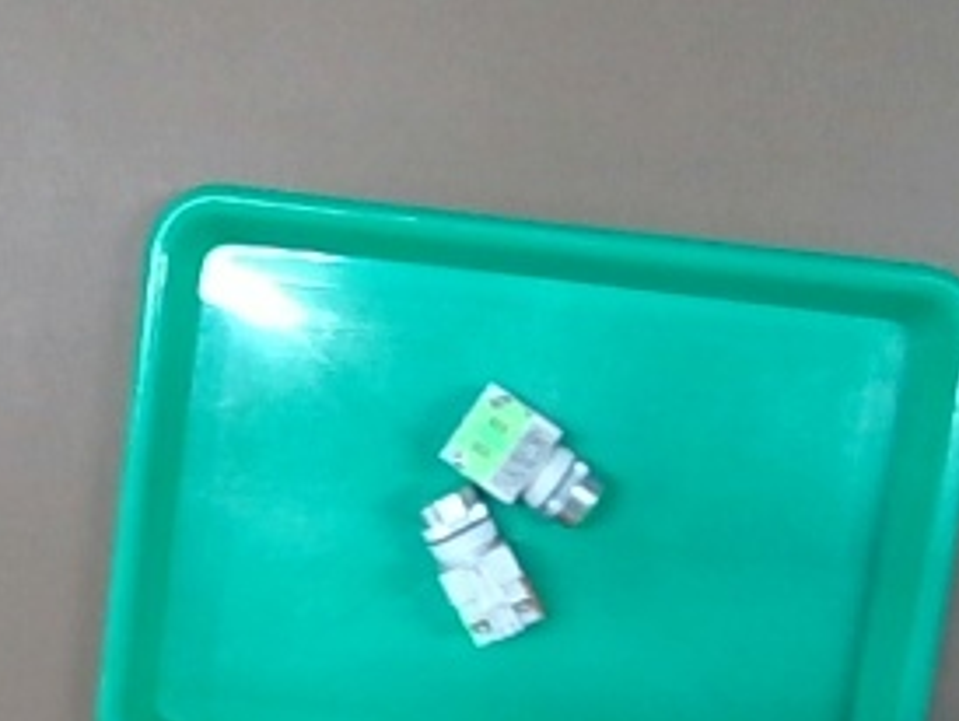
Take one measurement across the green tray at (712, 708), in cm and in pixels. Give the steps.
True size ≈ 33.5 cm
Opposite edges: (124, 487), (945, 582)
Size in the image = sqrt((945 - 124)^2 + (582 - 487)^2) = 826 px
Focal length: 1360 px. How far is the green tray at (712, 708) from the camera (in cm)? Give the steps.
Distance = focal length * true size / size in the image = 1360 * 33.5 / 826 = 55.2 cm
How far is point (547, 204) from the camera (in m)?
0.56
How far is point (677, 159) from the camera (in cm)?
55.5
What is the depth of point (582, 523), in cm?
57.2
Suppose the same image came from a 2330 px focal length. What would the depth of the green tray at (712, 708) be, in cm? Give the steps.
Distance = focal length * true size / size in the image = 2330 * 33.5 / 826 = 94.5 cm
